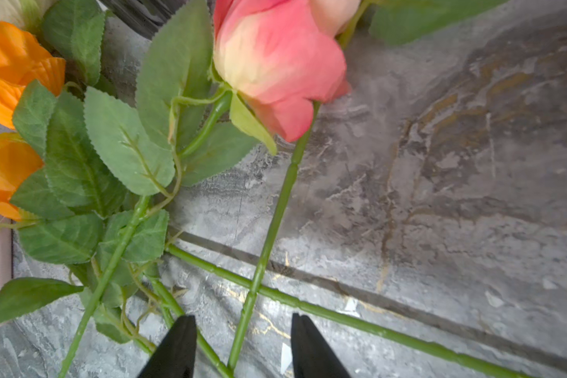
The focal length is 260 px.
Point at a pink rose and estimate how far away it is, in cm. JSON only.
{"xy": [282, 12], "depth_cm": 8.9}
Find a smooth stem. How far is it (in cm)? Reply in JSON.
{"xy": [142, 204], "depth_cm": 14.3}
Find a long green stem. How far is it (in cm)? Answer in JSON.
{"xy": [367, 326], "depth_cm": 13.8}
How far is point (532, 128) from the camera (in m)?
0.108
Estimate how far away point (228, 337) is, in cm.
17.1
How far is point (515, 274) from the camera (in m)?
0.113
